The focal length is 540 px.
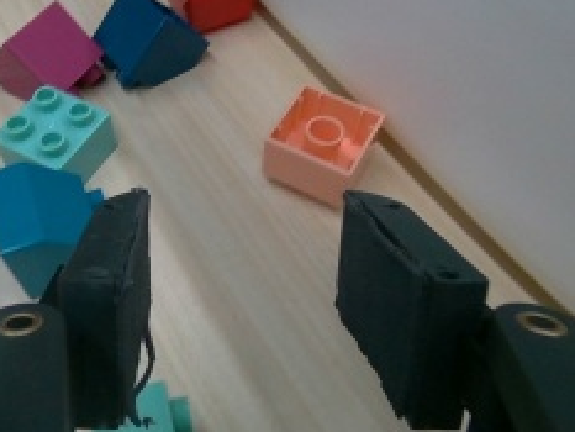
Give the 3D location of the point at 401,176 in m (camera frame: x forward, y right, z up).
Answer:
(0.210, 0.041, 0.015)

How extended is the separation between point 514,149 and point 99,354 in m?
0.130

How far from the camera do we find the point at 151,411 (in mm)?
123

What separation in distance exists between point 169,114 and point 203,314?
0.089 metres

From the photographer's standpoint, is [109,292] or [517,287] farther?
[517,287]

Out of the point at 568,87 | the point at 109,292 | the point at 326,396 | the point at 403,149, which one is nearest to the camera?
the point at 109,292

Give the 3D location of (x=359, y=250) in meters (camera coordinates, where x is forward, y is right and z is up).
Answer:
(0.097, 0.012, -0.006)

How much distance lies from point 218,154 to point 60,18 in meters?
0.085

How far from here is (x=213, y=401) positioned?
0.516ft

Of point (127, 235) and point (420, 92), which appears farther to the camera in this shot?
point (420, 92)

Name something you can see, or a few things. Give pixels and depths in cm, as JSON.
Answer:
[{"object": "dark blue brick", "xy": [154, 33], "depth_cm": 20.4}, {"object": "pink-purple brick", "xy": [45, 50], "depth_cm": 19.8}, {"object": "blue-green brick", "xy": [35, 218], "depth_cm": 14.8}, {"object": "orange brick", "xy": [322, 144], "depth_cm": 18.6}, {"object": "pale teal brick", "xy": [53, 129], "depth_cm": 17.7}]

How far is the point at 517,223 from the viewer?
0.173 meters

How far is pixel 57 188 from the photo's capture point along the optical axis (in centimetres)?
16.4

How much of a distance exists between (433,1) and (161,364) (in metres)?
0.132

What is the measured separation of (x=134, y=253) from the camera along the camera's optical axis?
0.080 metres

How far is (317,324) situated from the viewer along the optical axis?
0.174 meters

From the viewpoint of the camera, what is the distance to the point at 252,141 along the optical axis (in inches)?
8.37

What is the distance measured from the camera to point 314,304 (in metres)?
0.178
